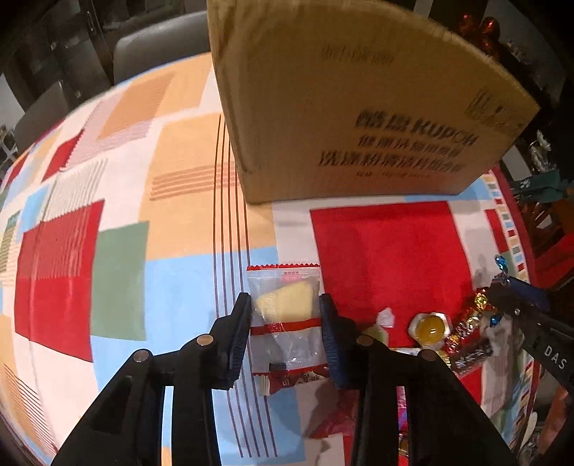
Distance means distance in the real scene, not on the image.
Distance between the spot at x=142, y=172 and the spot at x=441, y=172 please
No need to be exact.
Around 12 inches
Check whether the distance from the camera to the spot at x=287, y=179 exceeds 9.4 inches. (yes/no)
No
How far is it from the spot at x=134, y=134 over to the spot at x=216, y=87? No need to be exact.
Around 5 inches
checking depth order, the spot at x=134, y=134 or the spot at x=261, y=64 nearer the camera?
The spot at x=261, y=64
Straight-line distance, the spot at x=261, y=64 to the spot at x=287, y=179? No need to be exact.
Around 3 inches
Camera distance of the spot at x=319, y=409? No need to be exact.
Around 5 inches
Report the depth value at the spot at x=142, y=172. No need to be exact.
Around 8 inches
